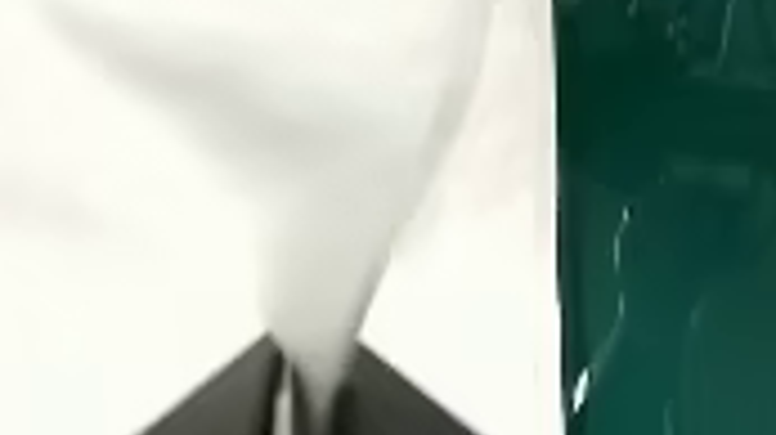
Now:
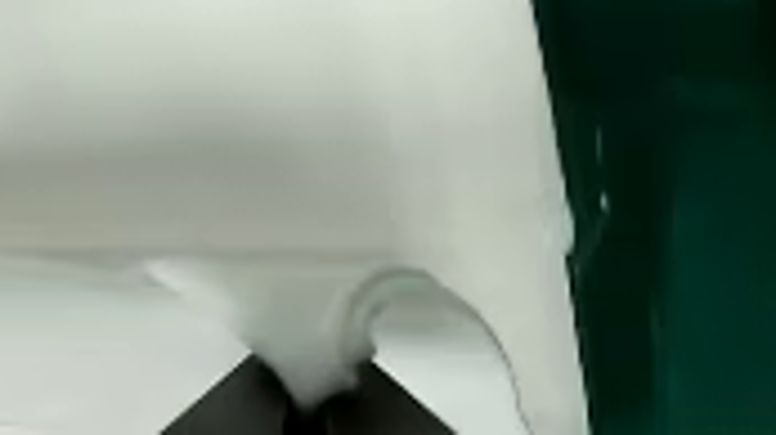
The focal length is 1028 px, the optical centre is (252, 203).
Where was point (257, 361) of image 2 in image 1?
on the gripper
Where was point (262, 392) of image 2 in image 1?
on the gripper
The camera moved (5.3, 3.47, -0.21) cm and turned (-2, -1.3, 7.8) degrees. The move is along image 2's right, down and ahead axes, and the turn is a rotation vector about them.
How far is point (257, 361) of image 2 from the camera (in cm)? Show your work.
In image 1: it moves with the camera, so can't triangulate
Estimated depth: about 14.9 cm
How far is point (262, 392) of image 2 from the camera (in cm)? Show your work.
In image 1: it moves with the camera, so can't triangulate
Estimated depth: about 13.8 cm
